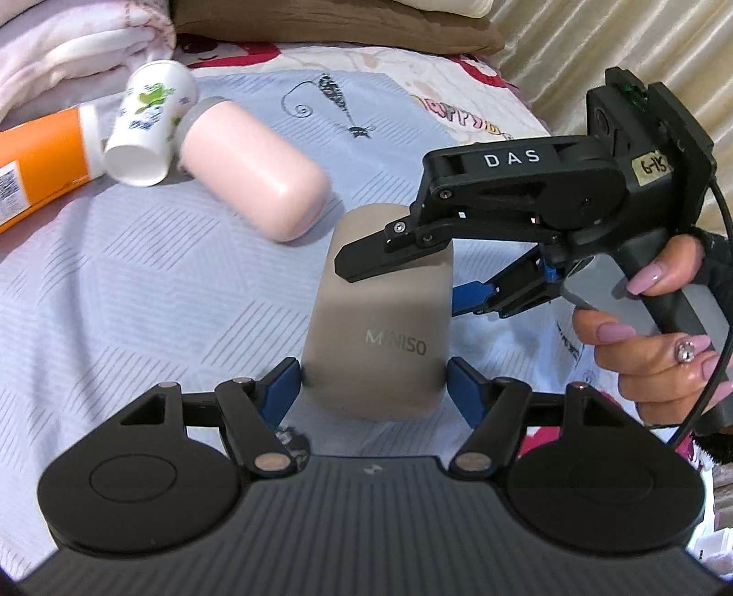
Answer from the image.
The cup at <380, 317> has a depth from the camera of 0.14 meters.
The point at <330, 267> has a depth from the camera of 0.17 meters.
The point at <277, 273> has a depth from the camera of 0.23 meters.
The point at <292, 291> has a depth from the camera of 0.23 meters.
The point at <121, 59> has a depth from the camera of 0.21 meters.
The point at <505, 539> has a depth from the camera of 0.04 meters.
